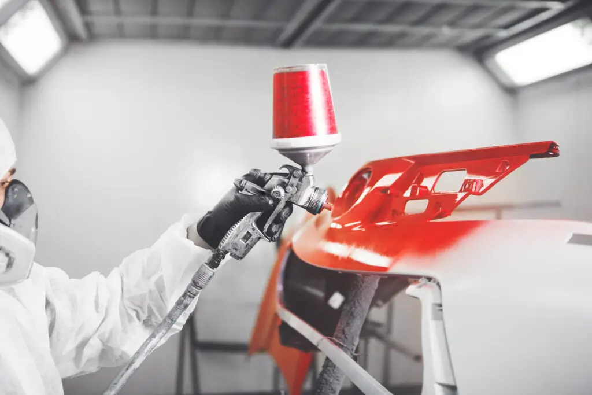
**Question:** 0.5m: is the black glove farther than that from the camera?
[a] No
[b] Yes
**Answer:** [b]

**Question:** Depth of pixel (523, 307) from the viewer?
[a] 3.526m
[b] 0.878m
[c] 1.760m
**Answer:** [b]

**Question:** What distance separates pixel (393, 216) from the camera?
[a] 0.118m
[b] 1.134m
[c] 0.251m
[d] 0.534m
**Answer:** [b]

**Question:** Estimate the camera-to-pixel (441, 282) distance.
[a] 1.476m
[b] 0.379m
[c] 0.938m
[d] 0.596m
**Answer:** [c]

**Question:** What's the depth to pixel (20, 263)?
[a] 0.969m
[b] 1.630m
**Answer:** [a]

